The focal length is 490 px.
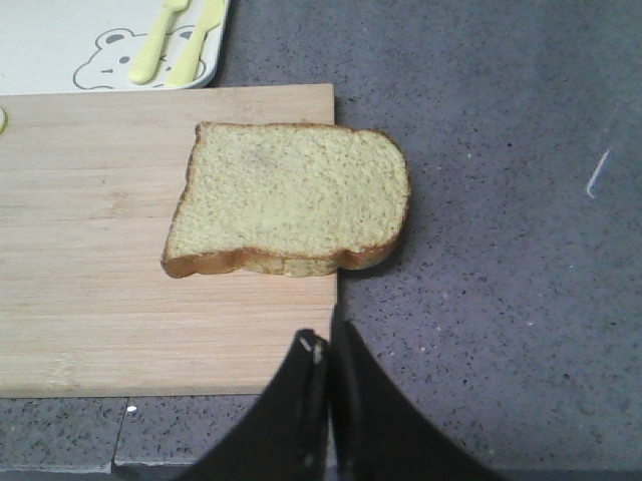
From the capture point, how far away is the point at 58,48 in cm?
46.2

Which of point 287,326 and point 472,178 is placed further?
point 472,178

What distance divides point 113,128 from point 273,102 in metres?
0.120

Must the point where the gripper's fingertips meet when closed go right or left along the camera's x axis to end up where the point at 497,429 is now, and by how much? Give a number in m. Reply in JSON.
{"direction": "right", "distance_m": 0.086}

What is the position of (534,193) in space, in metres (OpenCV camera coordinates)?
(0.145, -0.023, 0.333)

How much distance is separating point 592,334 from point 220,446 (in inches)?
10.34

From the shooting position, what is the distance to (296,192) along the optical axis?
303 millimetres

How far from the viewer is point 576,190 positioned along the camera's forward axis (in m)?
0.332

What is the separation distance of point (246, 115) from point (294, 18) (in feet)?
0.527

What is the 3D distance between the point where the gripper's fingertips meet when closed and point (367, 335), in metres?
0.168

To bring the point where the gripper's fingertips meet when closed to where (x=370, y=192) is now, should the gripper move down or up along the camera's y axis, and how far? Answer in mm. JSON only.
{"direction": "up", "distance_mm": 54}

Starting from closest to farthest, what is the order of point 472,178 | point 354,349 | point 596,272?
point 354,349, point 596,272, point 472,178

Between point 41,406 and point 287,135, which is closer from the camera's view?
point 41,406

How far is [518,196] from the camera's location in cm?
33.2

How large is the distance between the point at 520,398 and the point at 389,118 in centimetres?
22.2

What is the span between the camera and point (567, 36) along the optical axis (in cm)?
43.6

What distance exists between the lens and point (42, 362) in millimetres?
264

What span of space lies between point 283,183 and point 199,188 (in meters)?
0.053

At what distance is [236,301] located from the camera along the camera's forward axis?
11.06 inches

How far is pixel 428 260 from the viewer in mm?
307

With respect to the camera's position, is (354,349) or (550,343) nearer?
(354,349)

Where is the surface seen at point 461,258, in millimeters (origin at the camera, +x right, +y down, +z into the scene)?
(89, 18, 307)

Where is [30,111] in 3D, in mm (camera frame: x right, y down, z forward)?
(-223, -91, 387)

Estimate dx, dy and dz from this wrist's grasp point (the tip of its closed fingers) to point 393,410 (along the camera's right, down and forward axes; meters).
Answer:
(0.009, -0.004, -0.039)

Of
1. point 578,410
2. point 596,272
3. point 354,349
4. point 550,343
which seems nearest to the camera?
point 354,349

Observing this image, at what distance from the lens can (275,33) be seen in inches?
18.29

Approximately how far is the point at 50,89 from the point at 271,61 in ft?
0.622
